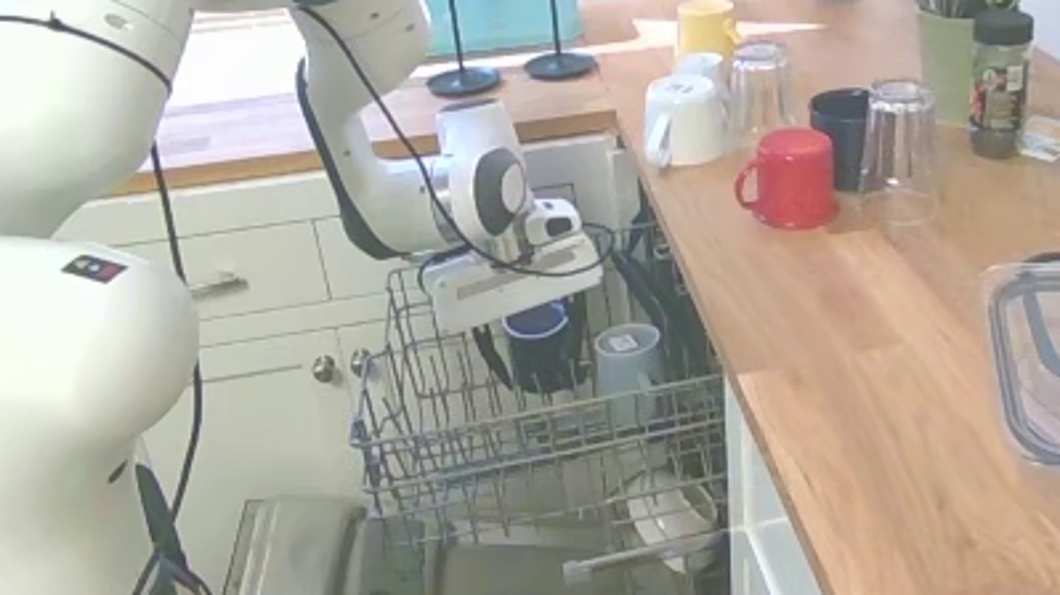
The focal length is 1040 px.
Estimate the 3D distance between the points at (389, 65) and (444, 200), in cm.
18.8
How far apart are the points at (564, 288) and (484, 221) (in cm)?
20.3
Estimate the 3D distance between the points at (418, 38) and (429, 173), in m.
0.192
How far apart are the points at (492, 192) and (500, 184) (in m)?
0.013
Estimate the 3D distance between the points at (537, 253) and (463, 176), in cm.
18.9
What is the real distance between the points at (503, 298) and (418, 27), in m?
0.407
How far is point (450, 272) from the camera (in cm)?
116.9
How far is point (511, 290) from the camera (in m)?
1.198
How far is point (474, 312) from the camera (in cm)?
118.9
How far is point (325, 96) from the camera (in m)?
0.935
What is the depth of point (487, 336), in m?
1.209
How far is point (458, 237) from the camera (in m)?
1.064
